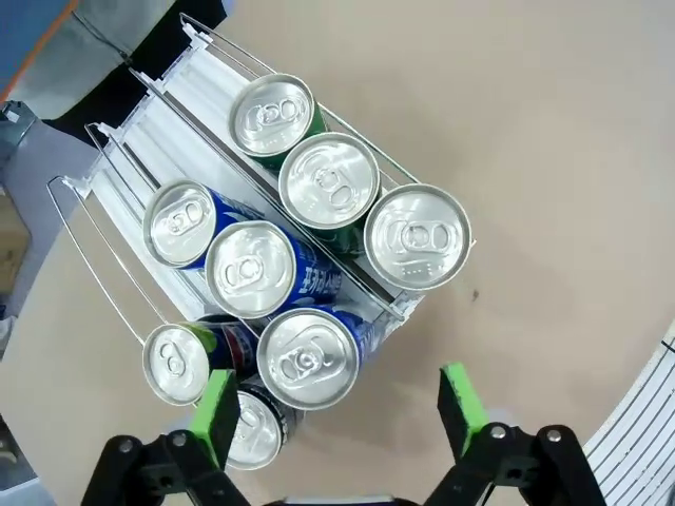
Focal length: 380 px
Q1. What's the range from the camera to the dispenser lanes at (191, 85)?
A1. ~0.369 m.

Q2. What depth would a depth sensor at the camera report for the point at (599, 382)?
A2. ~0.277 m.

Q3. How far from the dispenser lanes at (191, 85) is the point at (261, 444)?
A3. ~0.362 m.

Q4. The point at (618, 296) is how far from the camera?
A4. ~0.281 m.

Q5. How far does the point at (618, 296) sit from the point at (599, 382)?
A5. ~0.080 m.

Q6. Is the point at (496, 256) more in the foreground than the point at (553, 450)? Reply YES or NO.
A6. NO.

Q7. Between the point at (66, 164) and the point at (261, 444), which is nearer the lens?
A7. The point at (261, 444).

